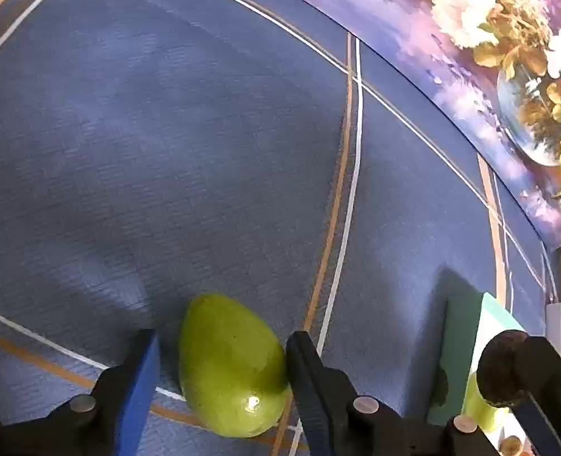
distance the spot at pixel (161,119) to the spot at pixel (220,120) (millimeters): 29
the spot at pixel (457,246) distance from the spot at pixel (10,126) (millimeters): 292
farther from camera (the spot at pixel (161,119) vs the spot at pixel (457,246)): spot at pixel (457,246)
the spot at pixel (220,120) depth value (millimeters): 158
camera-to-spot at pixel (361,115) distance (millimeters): 222
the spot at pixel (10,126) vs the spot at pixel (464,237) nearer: spot at pixel (10,126)
